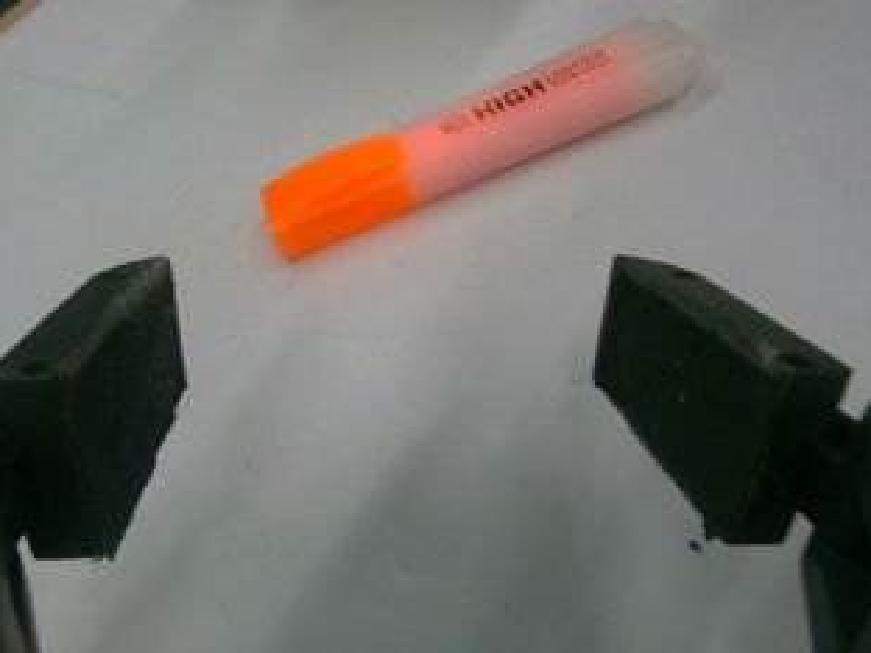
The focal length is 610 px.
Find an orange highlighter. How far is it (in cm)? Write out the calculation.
Pixel: (481, 132)
Edges: (266, 225), (692, 44)
Apparent span = sqrt((692 - 266)^2 + (225 - 44)^2) = 463 px
Real span ≈ 12.0 cm
Depth = focal length * real span / apparent span = 610 * 12.0 / 463 = 15.8 cm
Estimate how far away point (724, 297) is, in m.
0.086
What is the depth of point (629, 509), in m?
0.110
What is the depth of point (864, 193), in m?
0.130
